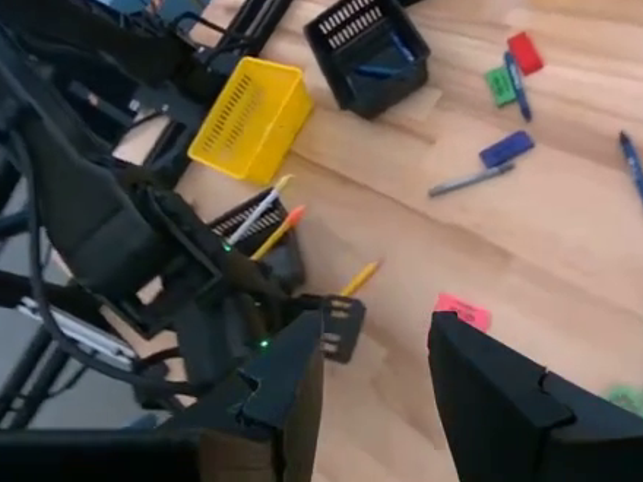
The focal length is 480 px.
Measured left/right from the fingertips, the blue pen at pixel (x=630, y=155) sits 25.1 centimetres right.
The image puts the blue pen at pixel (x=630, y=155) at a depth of 41.9 centimetres.
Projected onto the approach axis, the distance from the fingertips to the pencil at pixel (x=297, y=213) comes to 42.1 centimetres.
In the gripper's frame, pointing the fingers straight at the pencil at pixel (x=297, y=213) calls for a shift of 5.5 centimetres left and 9.7 centimetres down.
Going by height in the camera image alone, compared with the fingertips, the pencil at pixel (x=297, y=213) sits higher.
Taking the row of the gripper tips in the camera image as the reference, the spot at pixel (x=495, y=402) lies below it.
